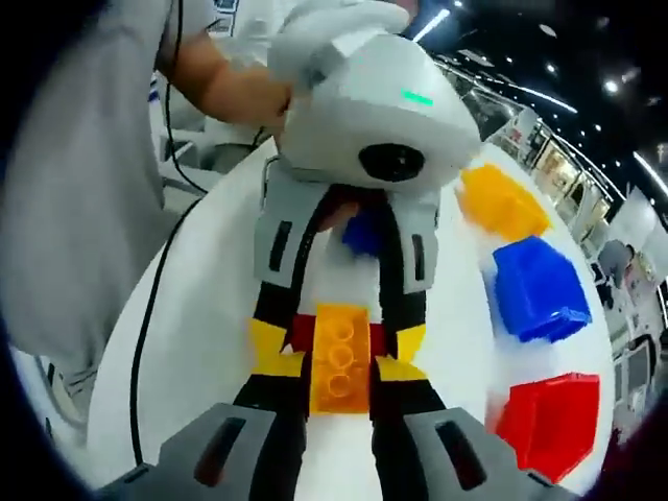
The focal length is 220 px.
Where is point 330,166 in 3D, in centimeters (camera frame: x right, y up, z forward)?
(-0.3, 3.3, 8.0)

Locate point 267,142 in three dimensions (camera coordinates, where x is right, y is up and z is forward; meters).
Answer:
(-0.120, 0.184, 0.324)

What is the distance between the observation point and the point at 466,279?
0.225m

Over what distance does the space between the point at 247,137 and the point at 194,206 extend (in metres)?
0.426

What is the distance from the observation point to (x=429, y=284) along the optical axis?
0.121 metres

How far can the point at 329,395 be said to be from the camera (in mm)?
87

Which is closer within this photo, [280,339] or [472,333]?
[280,339]

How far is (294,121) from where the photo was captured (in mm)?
60

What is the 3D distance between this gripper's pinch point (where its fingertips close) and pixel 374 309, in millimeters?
54

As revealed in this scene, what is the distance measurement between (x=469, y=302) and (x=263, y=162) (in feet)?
1.040

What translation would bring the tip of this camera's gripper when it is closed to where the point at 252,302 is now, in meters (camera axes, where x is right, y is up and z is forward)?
(-0.078, 0.017, 0.030)

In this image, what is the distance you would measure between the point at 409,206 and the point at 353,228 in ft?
0.240

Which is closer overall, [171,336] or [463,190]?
[171,336]

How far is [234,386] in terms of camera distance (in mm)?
116

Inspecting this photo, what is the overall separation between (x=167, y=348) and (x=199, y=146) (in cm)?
55.3

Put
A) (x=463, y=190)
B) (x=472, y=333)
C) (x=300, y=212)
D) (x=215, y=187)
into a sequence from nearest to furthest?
(x=300, y=212) < (x=472, y=333) < (x=215, y=187) < (x=463, y=190)

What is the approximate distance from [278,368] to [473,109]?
0.761 metres

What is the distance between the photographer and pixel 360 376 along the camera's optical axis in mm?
96

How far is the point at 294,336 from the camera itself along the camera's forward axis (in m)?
0.122

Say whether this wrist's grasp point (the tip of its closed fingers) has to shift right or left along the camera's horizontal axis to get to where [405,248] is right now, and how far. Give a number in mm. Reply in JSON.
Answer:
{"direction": "right", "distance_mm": 25}

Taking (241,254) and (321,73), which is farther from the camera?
(241,254)

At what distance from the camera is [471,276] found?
0.757 ft

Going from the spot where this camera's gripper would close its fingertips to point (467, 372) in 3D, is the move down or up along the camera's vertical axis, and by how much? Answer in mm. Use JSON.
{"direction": "down", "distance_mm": 55}

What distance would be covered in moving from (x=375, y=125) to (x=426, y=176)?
0.108 ft

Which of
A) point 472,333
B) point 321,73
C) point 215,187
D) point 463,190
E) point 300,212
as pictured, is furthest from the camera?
point 463,190

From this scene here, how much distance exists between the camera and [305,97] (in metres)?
0.051

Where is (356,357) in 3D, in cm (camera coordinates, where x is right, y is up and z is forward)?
(0.9, -5.4, 10.3)
